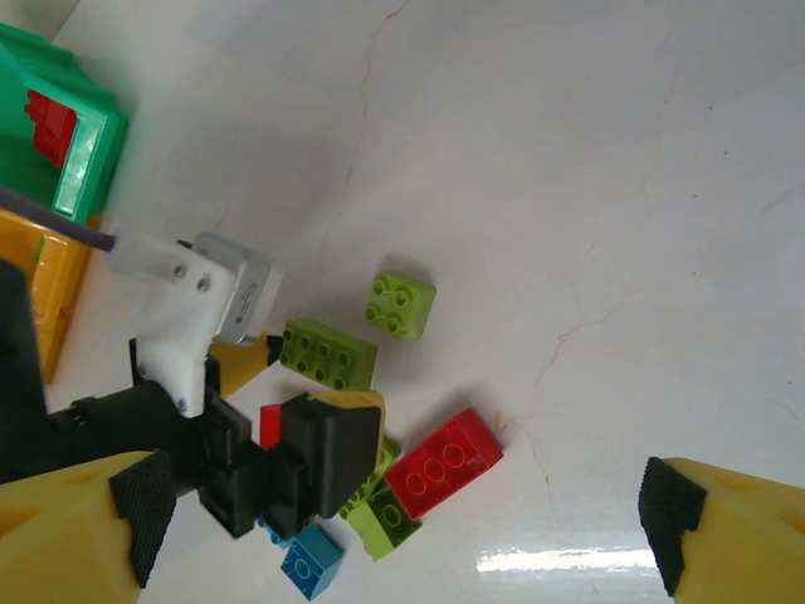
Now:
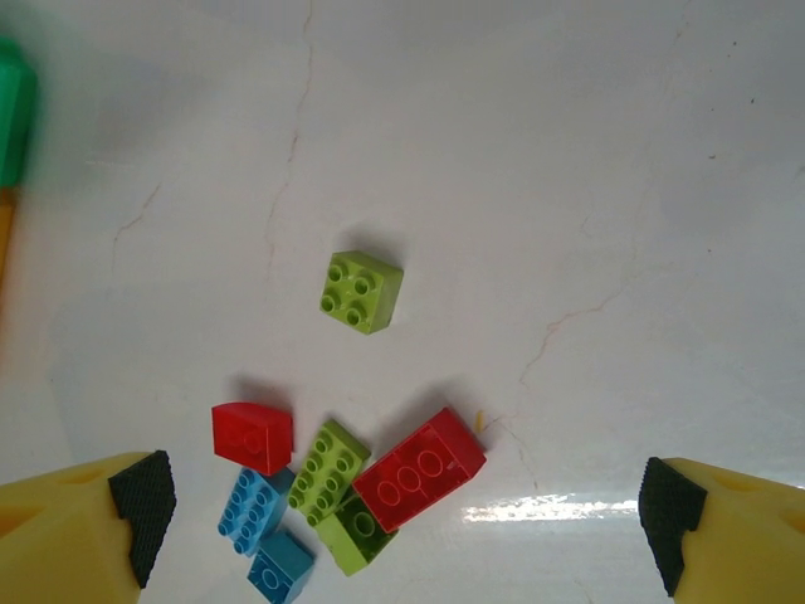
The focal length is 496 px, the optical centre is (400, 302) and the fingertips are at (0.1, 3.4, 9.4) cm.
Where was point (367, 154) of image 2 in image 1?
[409, 189]
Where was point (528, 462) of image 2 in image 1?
[541, 458]
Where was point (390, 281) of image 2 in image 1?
[425, 296]
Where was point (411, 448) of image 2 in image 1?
[437, 442]
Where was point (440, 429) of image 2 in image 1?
[464, 425]
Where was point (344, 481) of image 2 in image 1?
[375, 475]
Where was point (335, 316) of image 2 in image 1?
[376, 324]
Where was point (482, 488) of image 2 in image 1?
[499, 482]
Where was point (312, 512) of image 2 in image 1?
[345, 505]
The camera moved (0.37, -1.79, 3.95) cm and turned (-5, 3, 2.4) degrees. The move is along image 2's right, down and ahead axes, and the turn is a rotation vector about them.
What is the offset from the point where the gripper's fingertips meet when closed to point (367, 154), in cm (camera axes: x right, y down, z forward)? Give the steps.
In image 1: (409, 189)
Lens distortion: small
Without the rotation = (409, 189) rotated by (5, -3, -2.4) degrees = (377, 143)
Disparity in y = 143 − 154 = -11 px
Pixels from centre = 143 − 302 = -159 px
Depth = (focal length × move down − pixels from centre × move ahead) ÷ disparity = (496 × (-1.79) − (-159) × 3.95) ÷ (-11) = (-887.84 − (-628.05)) ÷ (-11) = -259.79 ÷ (-11) = 23.6 cm
Right of the camera = (x − centre x) × depth ÷ focal length = (367 − 400) × 23.6 ÷ 496 = -1.6 cm
Down from the camera = (y − centre y) × depth ÷ focal length = (154 − 302) × 23.6 ÷ 496 = -7.0 cm
Offset = (right, down, depth) − fingertips = (-1.6, -7.0, 23.6) − (0.1, 3.4, 9.4) = (-1.7, -10.4, 14.2) cm
Would closing now pinch that exact spot? no
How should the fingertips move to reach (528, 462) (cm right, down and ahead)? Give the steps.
In image 1: (541, 458)
Lens distortion: small
Without the rotation = (541, 458) rotated by (5, -3, -2.4) degrees = (516, 405)
Disparity in y = 405 − 462 = -57 px
Pixels from centre = 405 − 302 = 103 px
Depth = (focal length × move down − pixels from centre × move ahead) ÷ disparity = (496 × (-1.79) − 103 × 3.95) ÷ (-57) = (-887.84 − 406.85) ÷ (-57) = -1294.69 ÷ (-57) = 22.7 cm
Right of the camera = (x − centre x) × depth ÷ focal length = (528 − 400) × 22.7 ÷ 496 = 5.9 cm
Down from the camera = (y − centre y) × depth ÷ focal length = (462 − 302) × 22.7 ÷ 496 = 7.3 cm
Offset = (right, down, depth) − fingertips = (5.9, 7.3, 22.7) − (0.1, 3.4, 9.4) = (5.8, 3.9, 13.3) cm
Would closing now pinch that exact spot? no
